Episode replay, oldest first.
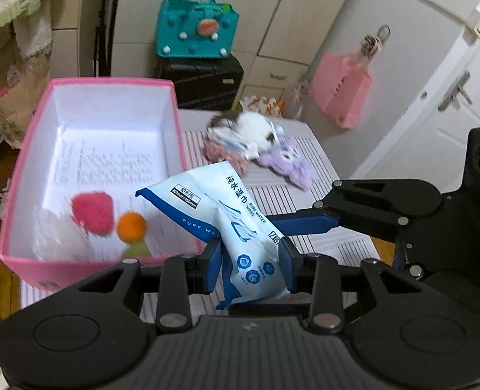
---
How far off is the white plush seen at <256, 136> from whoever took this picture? About 45.8cm.
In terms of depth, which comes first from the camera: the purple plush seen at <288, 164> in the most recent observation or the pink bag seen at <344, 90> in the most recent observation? The purple plush.
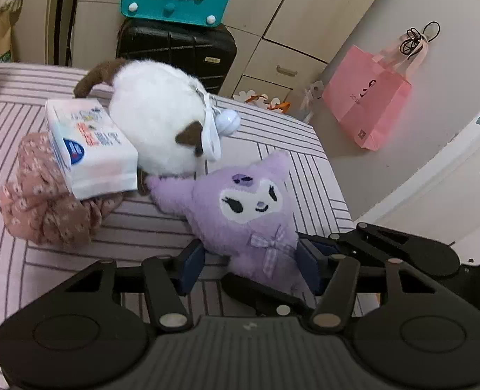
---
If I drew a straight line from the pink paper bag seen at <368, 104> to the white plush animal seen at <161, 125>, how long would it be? About 77.0cm.
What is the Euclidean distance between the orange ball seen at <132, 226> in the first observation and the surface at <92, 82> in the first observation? About 23.1cm.
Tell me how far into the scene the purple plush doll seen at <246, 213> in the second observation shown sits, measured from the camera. About 14.7cm.
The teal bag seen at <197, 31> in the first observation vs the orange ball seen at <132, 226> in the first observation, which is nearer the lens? The orange ball.
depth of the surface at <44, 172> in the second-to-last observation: About 30.0cm.
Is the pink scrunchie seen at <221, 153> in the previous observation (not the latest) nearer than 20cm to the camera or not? No.
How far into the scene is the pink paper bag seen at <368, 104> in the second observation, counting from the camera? About 72.0cm.
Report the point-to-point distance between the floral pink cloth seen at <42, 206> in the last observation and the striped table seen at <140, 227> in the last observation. About 6.9cm.
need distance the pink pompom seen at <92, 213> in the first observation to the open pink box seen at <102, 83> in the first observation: About 20.1cm.
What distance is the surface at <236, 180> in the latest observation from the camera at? About 15.8cm.
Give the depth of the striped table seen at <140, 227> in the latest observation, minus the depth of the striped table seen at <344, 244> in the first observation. -28.1cm.
